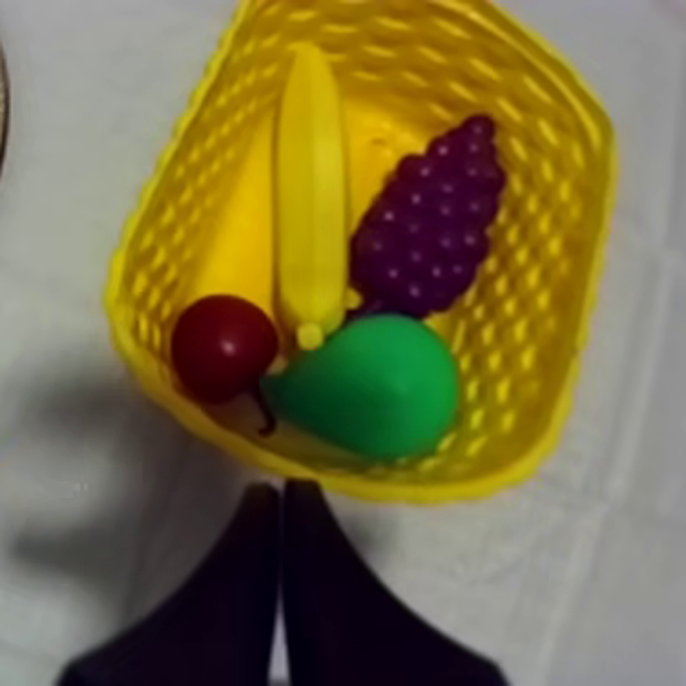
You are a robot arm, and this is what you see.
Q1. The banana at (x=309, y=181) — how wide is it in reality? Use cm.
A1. 3.4

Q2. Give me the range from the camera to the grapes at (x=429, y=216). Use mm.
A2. 323

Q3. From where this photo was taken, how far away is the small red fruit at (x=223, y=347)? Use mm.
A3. 285

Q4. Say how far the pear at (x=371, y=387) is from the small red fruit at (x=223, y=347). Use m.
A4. 0.061

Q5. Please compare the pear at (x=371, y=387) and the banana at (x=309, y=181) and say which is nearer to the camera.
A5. pear

